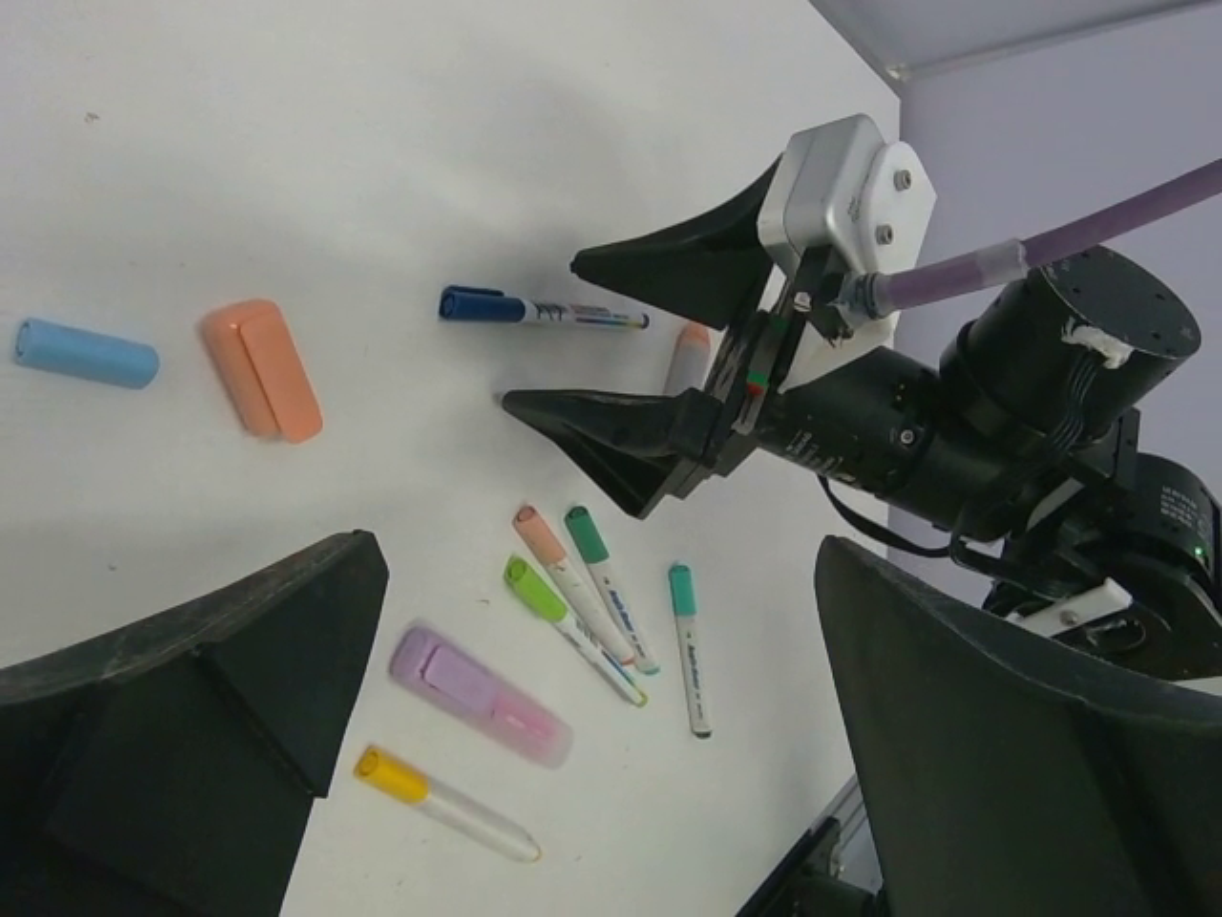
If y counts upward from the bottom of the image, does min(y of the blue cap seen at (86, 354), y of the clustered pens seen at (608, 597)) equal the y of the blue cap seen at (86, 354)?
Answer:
no
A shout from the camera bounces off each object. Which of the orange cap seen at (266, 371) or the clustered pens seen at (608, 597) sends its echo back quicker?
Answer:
the orange cap
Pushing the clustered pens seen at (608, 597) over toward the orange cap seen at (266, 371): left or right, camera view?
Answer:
left
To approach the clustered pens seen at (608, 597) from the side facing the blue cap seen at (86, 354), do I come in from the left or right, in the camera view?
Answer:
left
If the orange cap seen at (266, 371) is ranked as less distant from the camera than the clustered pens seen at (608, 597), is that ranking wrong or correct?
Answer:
correct
